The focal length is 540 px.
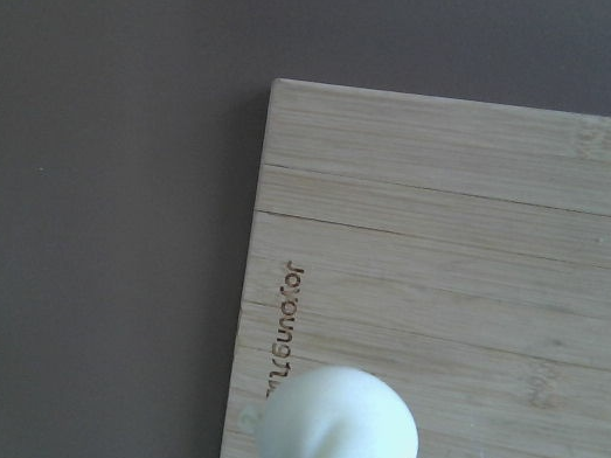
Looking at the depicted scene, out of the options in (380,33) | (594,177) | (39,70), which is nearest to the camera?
(594,177)

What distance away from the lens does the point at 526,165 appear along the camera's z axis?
24.5 centimetres

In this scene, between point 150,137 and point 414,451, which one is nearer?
point 414,451

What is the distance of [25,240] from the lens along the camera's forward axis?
0.973 ft

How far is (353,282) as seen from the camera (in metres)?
0.259

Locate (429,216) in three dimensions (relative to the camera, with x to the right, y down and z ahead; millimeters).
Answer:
(57, -6, 252)

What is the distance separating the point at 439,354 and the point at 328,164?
0.104m

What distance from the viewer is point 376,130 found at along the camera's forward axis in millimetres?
252

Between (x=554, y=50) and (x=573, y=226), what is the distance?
0.082 metres

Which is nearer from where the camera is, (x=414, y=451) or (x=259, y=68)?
(x=414, y=451)

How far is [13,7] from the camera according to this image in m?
0.286

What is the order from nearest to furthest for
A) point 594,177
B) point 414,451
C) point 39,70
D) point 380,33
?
point 414,451 < point 594,177 < point 380,33 < point 39,70

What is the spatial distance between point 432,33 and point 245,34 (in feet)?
0.301

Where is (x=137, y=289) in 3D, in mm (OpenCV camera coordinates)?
(-91, 33, 290)

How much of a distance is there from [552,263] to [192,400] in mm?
193

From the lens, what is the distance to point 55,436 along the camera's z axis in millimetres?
305

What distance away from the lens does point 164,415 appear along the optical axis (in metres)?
0.295

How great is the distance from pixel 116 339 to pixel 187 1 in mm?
184

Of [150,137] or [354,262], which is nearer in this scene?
[354,262]

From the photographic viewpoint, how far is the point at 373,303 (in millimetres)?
259

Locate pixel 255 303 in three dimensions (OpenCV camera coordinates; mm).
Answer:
(-25, 37, 266)

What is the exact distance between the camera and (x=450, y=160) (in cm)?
24.9

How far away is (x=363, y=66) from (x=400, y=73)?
0.059 ft
